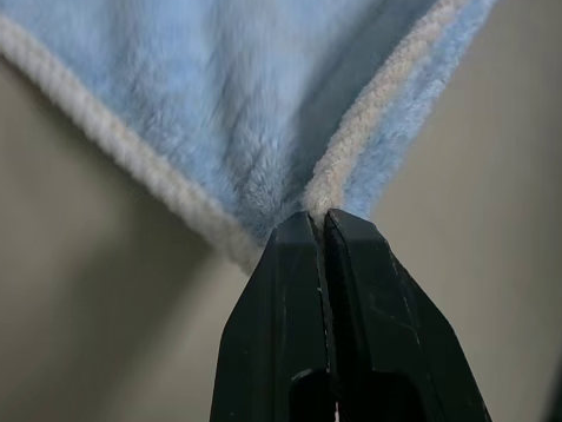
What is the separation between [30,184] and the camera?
0.129 metres

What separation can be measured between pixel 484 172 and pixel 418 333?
0.121m

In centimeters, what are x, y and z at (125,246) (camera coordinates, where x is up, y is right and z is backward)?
(-1.0, -4.3, -12.9)

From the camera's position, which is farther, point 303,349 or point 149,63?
point 149,63

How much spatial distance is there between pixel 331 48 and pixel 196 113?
49 millimetres

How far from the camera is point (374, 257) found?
75mm

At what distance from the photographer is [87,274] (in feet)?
0.423

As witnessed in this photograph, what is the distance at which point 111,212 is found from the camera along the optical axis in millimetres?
128

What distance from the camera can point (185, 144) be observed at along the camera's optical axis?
0.378 feet

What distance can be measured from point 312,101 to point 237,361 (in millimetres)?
82

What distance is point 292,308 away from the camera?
0.220ft

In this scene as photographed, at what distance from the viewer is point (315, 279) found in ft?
0.235

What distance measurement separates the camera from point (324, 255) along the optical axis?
0.285 ft

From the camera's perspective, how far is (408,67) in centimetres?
11.8

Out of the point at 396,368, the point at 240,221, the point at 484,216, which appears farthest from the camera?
the point at 484,216

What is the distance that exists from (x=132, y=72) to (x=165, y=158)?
0.085ft

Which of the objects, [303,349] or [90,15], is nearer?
[303,349]

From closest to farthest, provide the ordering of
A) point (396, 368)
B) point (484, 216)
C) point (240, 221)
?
point (396, 368)
point (240, 221)
point (484, 216)

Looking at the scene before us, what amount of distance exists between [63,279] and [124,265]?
17mm

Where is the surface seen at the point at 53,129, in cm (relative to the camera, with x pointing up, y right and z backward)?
(2.3, -6.5, -13.0)

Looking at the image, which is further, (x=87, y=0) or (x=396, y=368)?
(x=87, y=0)

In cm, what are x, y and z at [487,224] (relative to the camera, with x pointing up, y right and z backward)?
(-0.5, 7.2, -16.4)

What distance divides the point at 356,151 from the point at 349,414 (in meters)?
0.056
